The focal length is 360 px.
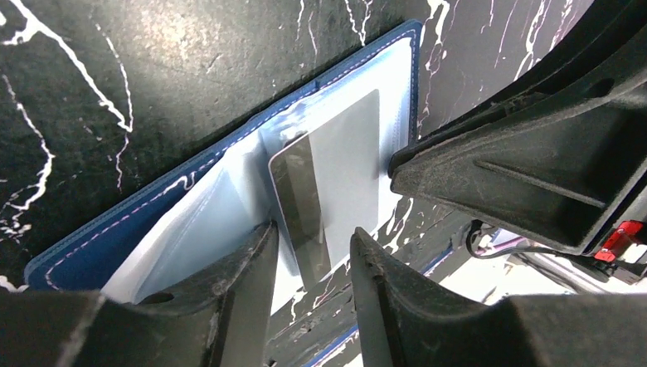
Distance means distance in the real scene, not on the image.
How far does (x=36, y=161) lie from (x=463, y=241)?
15.63 inches

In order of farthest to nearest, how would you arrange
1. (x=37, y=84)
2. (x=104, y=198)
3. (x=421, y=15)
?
(x=421, y=15), (x=104, y=198), (x=37, y=84)

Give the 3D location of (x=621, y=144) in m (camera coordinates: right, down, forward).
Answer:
(0.107, -0.014, 0.129)

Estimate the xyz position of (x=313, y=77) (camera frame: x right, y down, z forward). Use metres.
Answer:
(-0.004, -0.038, 0.128)

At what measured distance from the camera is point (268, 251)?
120mm

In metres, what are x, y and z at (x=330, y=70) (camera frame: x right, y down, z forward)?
(0.003, -0.041, 0.131)

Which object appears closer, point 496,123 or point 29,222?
point 29,222

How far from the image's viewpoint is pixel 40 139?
7.9 cm

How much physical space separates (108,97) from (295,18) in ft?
0.193

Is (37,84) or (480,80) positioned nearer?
(37,84)

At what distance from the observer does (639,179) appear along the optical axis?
13.1 centimetres

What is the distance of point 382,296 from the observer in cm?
7.7

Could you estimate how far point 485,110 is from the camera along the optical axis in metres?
0.158

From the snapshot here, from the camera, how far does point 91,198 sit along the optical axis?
9.3cm

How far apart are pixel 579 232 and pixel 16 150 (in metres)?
0.183

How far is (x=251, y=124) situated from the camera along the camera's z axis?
0.380 ft

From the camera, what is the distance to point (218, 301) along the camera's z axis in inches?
2.72

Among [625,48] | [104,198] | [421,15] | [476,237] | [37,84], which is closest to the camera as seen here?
[37,84]

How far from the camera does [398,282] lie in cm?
8.5

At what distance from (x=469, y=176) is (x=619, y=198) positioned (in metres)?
0.051

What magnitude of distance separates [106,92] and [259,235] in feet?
0.215

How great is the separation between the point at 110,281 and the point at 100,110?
5.1 cm
